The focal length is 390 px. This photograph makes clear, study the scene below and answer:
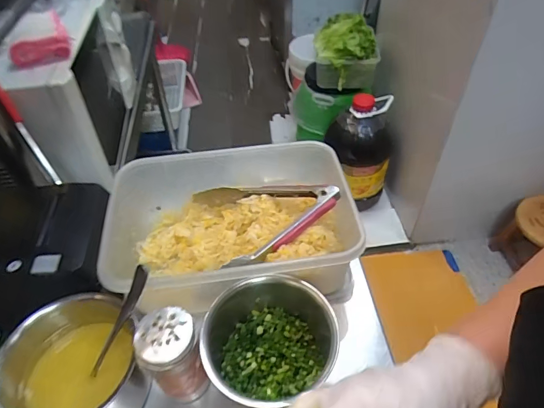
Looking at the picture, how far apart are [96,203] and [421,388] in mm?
414

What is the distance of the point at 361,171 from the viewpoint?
5.120ft

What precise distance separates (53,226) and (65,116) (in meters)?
0.232

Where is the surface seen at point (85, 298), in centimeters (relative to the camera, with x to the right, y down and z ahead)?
(-20.6, 10.4, 43.7)

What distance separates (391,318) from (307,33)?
118.5 cm

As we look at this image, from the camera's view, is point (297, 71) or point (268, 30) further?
point (268, 30)

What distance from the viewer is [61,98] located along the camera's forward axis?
0.600m

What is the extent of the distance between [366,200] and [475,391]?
4.750ft

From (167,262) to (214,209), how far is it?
107 millimetres

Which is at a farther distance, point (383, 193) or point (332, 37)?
point (383, 193)

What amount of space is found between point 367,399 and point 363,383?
1.3 centimetres

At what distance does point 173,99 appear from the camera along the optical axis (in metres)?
2.141

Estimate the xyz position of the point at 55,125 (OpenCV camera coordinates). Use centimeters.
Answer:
(-34.4, -12.5, 62.7)

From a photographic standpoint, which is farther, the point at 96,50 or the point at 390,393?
the point at 96,50

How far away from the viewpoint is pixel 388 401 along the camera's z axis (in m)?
0.287

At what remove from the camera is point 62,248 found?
0.457 m

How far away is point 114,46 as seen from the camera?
34.67 inches

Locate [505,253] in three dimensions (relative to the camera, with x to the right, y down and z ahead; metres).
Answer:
(0.925, 0.198, 1.558)

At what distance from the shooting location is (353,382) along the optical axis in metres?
0.303

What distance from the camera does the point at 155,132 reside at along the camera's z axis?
1955mm

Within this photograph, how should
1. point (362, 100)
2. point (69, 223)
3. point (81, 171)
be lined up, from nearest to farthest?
point (69, 223), point (81, 171), point (362, 100)

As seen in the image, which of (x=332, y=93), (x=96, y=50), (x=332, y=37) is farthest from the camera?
(x=332, y=93)

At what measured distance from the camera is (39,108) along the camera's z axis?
1.982ft
